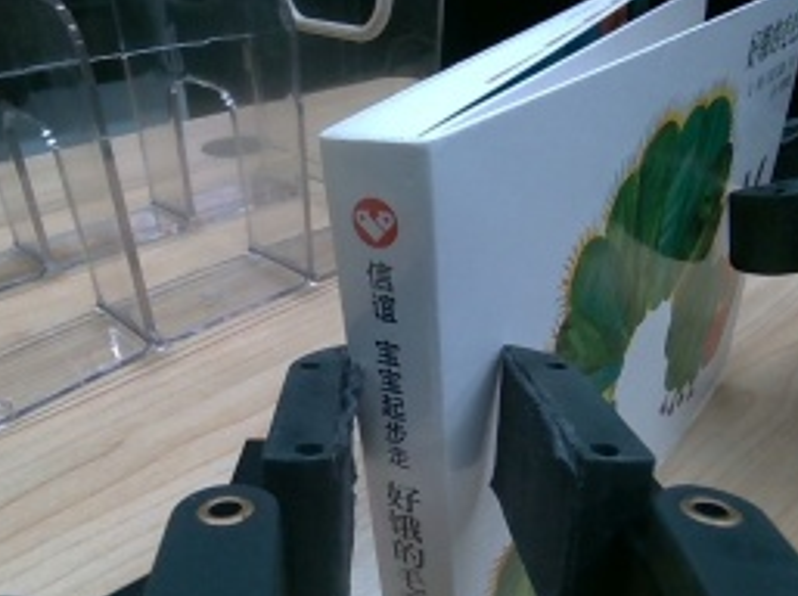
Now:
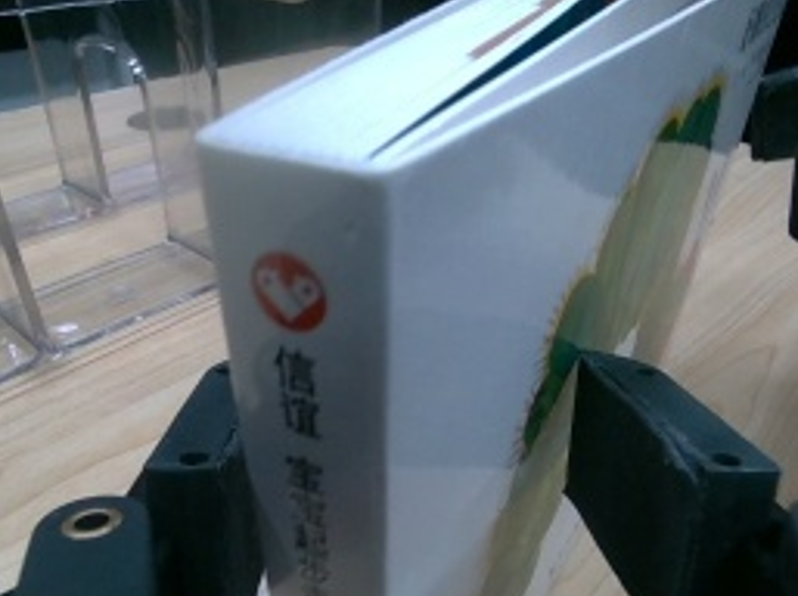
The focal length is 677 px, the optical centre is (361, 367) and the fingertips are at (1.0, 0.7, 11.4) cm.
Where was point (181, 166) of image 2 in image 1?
[257, 187]
